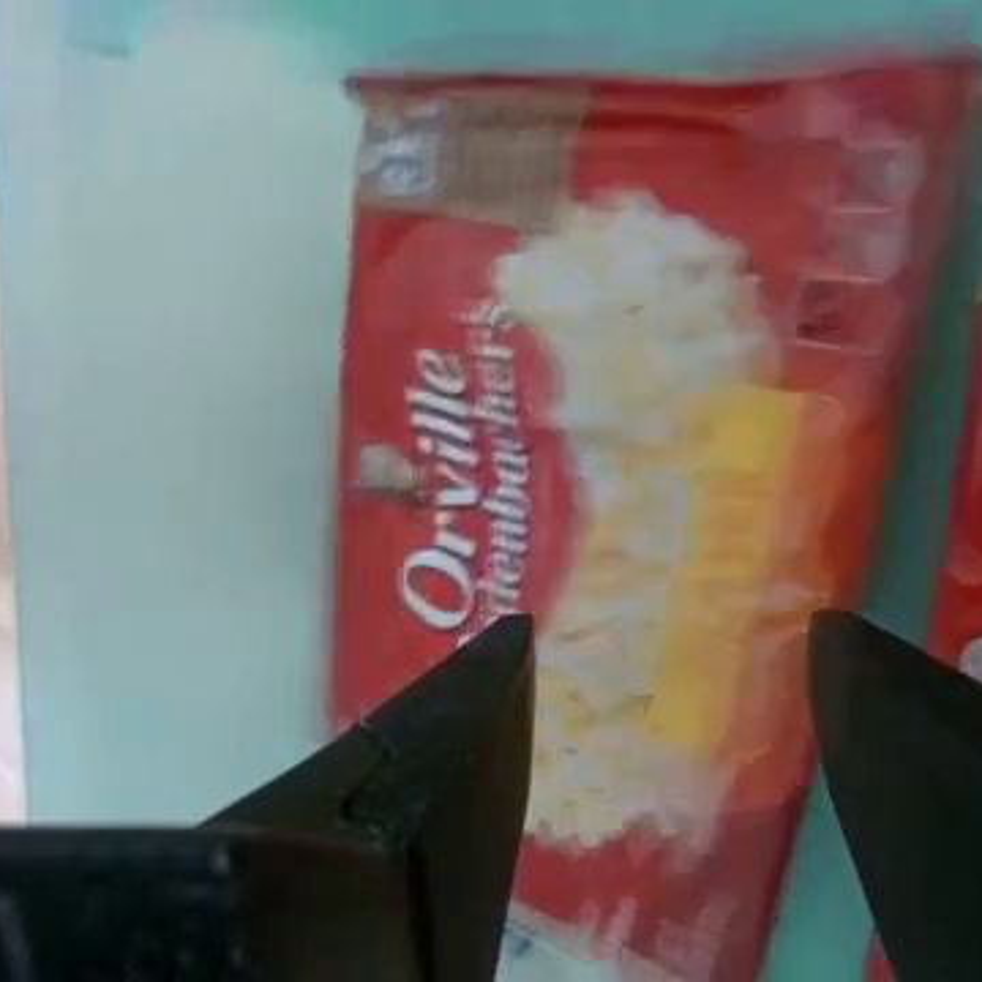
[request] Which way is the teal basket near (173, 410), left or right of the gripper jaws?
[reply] left
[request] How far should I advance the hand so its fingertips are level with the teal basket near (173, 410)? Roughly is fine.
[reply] 11cm
